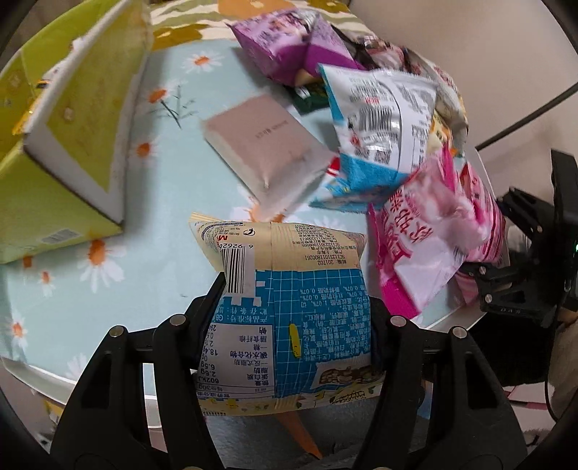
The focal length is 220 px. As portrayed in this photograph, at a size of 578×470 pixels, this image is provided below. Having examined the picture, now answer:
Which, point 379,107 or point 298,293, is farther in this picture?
point 379,107

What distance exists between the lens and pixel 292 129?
0.605 feet

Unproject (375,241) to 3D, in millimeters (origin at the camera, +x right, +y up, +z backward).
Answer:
(77, -15, -185)

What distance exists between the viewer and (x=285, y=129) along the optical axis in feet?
0.60

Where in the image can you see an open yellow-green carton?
(54,144)

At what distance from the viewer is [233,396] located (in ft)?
0.21

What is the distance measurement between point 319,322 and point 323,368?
0.02m

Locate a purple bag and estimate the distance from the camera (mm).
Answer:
(289, 47), 172 mm

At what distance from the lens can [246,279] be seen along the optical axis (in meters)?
0.09

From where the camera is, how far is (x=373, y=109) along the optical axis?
154 millimetres

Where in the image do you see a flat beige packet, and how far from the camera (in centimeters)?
(267, 152), 17.1 centimeters

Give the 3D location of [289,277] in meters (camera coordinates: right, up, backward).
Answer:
(0.001, -0.023, -0.095)

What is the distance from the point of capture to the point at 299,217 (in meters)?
0.18

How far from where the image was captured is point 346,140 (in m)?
0.17

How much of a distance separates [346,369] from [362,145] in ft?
0.52

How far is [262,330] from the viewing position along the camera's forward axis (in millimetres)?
79

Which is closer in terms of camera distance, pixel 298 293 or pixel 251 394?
pixel 251 394

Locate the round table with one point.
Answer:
[72, 289]

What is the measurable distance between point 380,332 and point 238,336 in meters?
0.06

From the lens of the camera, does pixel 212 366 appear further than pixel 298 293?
No

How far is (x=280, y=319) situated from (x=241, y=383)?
0.101ft
